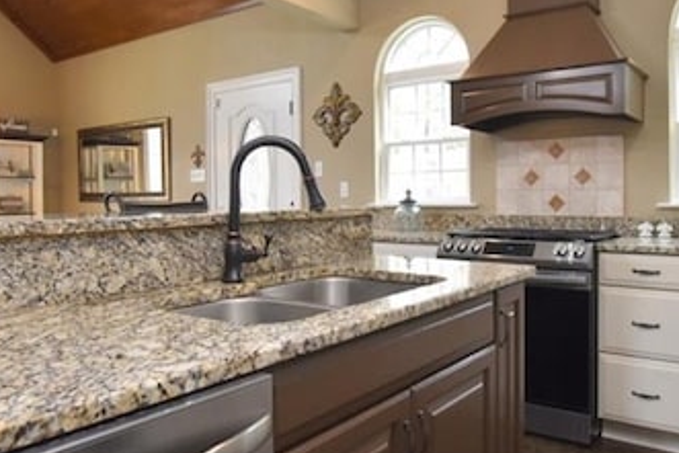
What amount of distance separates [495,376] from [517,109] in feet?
5.88

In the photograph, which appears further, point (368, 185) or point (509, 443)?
point (368, 185)

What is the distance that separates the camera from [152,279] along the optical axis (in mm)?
1583

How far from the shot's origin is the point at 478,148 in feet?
12.4

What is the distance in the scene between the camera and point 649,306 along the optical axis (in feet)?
8.66

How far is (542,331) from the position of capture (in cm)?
282

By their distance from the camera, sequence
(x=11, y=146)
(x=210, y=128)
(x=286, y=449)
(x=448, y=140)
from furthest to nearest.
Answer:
(x=11, y=146) > (x=210, y=128) > (x=448, y=140) > (x=286, y=449)

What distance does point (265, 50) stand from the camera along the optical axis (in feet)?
16.2

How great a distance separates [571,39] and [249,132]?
2.86 metres

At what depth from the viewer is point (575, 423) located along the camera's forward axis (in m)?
2.78

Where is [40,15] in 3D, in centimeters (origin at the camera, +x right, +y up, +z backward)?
(-321, 229, -652)

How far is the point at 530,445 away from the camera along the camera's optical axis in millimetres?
2827

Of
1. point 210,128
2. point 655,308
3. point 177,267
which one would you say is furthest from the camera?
point 210,128

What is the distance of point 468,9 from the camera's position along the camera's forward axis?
12.3ft

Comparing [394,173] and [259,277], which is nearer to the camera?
[259,277]

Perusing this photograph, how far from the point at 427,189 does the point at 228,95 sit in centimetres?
215

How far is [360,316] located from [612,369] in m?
2.04

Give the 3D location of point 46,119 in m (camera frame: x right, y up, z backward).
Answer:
(-3.41, 1.26, -7.11)

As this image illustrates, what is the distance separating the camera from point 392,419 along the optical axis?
1330mm

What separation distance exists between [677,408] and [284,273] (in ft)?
6.35

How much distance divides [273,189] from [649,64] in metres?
2.95

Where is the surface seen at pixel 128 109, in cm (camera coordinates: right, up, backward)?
(-219, 124, -631)

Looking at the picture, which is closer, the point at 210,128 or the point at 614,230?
the point at 614,230
